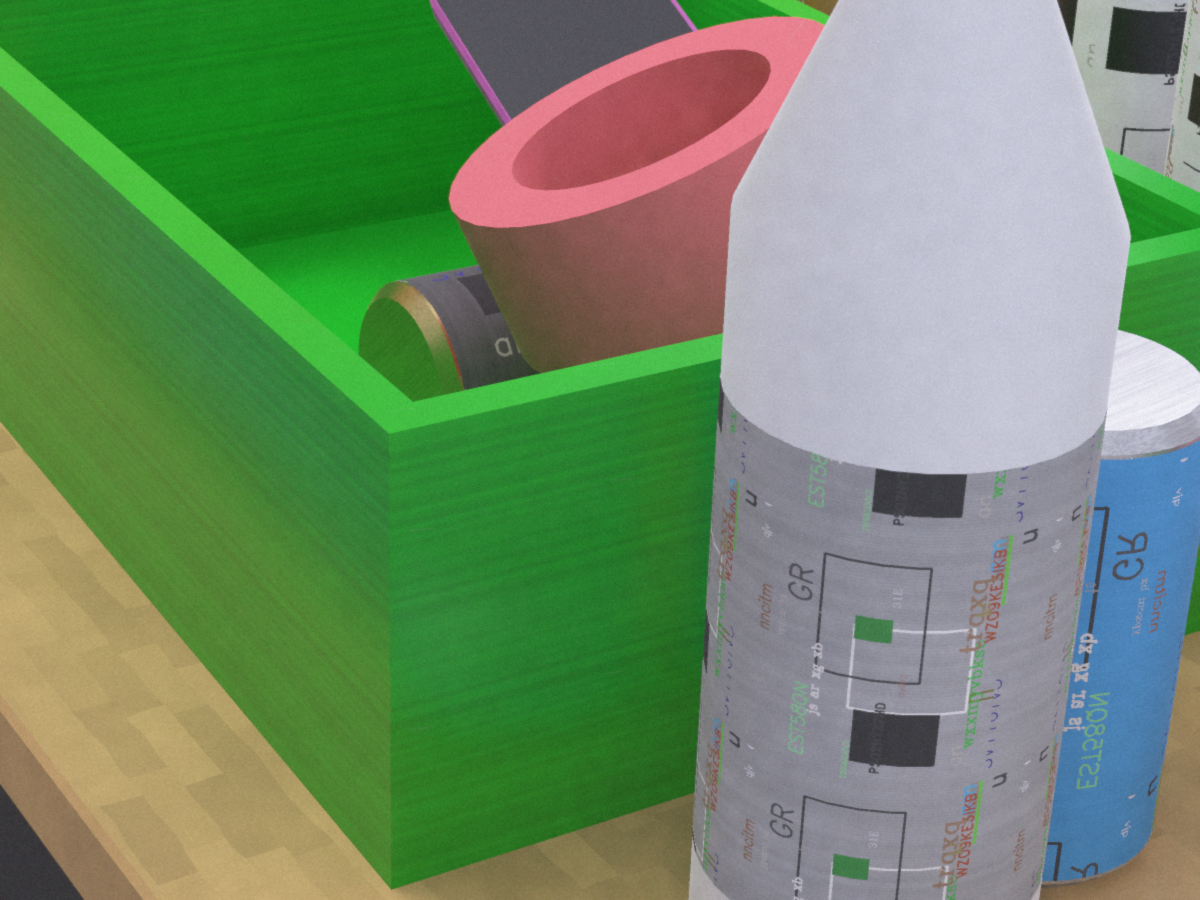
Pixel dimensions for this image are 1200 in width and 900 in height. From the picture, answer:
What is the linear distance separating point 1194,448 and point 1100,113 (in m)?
0.35

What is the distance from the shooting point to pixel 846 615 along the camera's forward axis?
1.590 feet

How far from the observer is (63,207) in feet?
2.31

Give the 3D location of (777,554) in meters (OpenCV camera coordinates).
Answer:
(0.034, 0.020, 0.489)

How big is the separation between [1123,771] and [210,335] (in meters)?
0.24

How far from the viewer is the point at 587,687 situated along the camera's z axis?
0.60 metres

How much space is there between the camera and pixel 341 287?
0.90 metres

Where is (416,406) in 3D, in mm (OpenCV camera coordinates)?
(-40, -9, 554)

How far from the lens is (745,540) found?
0.49m

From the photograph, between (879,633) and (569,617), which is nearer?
(879,633)

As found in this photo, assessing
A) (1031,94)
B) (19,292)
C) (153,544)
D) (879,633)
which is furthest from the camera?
(19,292)

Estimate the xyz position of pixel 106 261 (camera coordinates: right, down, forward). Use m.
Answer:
(-0.133, -0.051, 0.682)

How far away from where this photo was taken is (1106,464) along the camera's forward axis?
21.63 inches

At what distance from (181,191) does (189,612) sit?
268 mm

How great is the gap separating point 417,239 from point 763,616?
1.550 ft

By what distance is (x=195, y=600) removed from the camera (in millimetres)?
676

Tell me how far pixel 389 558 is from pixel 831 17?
0.16 meters

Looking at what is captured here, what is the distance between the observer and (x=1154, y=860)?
0.62 m

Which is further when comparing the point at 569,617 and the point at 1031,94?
the point at 569,617

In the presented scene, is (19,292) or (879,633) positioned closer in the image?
(879,633)

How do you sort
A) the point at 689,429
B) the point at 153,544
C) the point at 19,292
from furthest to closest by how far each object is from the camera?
the point at 19,292, the point at 153,544, the point at 689,429

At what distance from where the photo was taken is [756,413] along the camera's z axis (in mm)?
482
